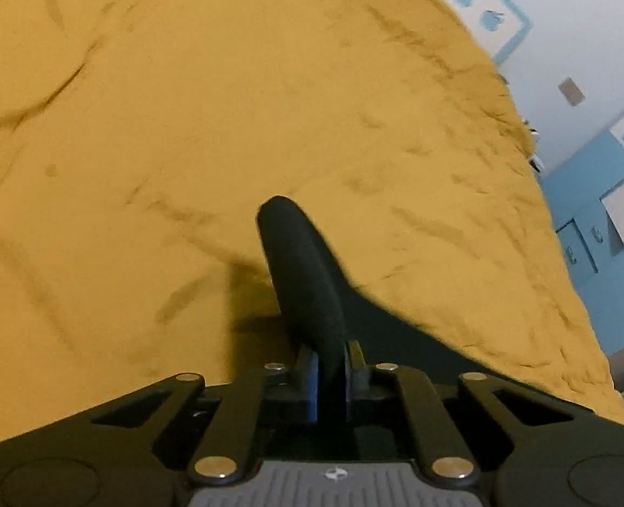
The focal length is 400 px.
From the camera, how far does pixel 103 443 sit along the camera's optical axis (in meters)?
0.063

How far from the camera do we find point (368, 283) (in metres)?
0.346

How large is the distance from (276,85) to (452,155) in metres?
0.380

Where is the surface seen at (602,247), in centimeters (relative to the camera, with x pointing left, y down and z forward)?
(-136.6, -2.8, 154.7)

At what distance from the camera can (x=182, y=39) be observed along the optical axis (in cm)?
39.2

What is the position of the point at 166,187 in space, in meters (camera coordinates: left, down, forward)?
(0.104, -0.047, 0.275)

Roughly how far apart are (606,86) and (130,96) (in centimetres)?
231.2

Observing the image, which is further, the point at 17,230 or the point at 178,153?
the point at 178,153

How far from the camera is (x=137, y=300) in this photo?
20.3cm

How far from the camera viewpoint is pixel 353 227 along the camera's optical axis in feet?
1.248

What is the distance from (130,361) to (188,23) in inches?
16.34

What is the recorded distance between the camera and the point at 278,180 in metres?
0.353

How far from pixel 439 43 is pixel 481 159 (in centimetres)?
60.4

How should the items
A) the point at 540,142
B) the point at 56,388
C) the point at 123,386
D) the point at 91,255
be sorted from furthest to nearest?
1. the point at 540,142
2. the point at 91,255
3. the point at 123,386
4. the point at 56,388

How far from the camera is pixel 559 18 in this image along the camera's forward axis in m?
1.439

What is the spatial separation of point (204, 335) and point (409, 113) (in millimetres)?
600

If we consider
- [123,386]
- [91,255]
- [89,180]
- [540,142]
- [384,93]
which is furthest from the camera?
[540,142]

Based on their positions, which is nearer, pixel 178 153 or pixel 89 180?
pixel 89 180

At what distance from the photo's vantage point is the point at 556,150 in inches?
76.81

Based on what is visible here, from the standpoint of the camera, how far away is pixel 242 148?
348 millimetres

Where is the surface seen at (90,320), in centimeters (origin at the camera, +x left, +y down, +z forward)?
(11.0, 3.3, 17.7)

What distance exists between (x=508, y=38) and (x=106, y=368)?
6.598ft

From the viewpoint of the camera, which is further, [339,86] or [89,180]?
[339,86]
